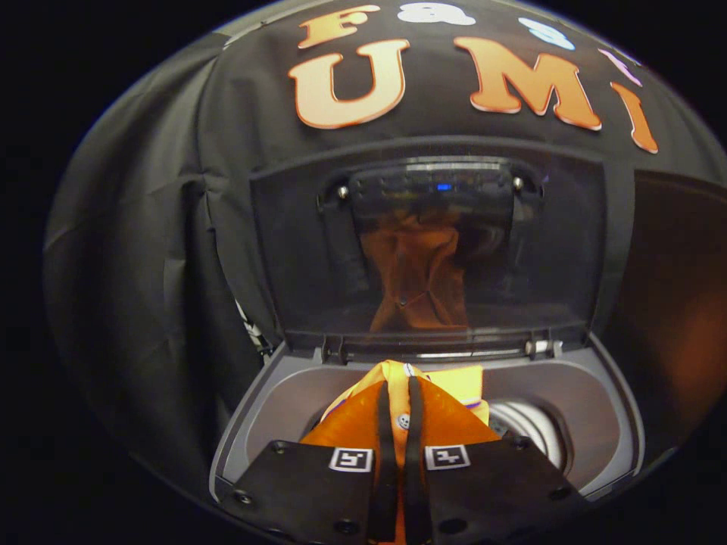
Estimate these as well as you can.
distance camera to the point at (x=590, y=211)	7 inches
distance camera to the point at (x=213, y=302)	25 inches
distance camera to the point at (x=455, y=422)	3 inches
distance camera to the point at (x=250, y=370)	29 inches
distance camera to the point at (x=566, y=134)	14 inches
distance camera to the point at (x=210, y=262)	24 inches
